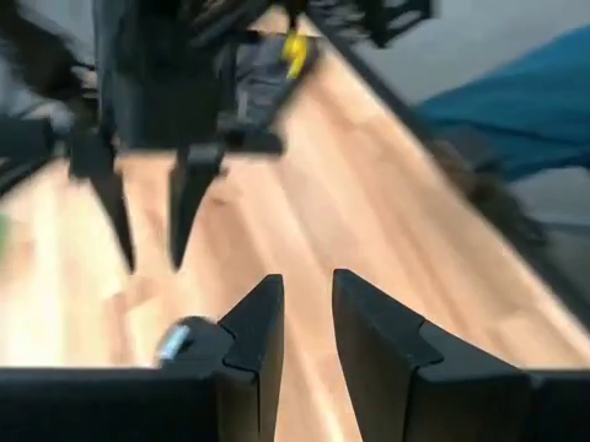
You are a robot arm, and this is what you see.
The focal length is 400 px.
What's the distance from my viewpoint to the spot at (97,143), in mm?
233 mm
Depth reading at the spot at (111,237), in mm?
518 mm
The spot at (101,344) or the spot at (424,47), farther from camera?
the spot at (424,47)
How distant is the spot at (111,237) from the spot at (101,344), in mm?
146 mm
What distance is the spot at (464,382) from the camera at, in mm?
50 mm
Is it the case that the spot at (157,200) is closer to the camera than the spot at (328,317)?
no
